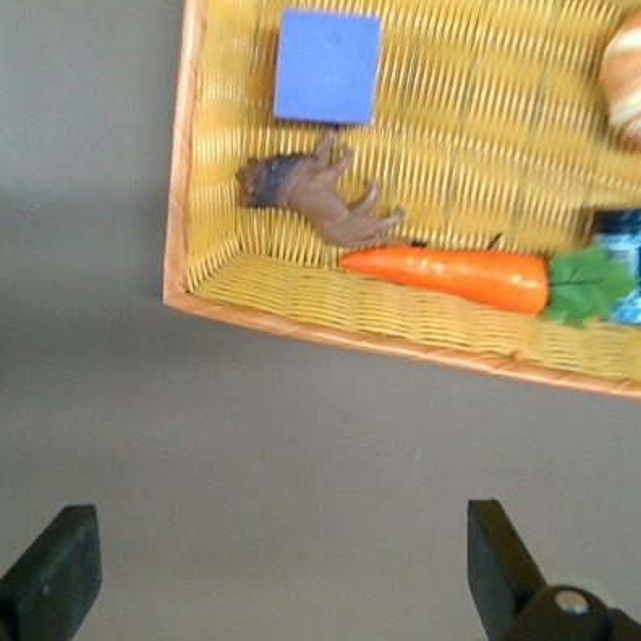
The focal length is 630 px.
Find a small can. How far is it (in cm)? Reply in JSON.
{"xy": [638, 235], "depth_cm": 40.7}
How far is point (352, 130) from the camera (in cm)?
43.9
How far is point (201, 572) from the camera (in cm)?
50.9
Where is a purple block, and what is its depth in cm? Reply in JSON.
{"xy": [329, 49], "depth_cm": 37.2}
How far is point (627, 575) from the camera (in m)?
0.509
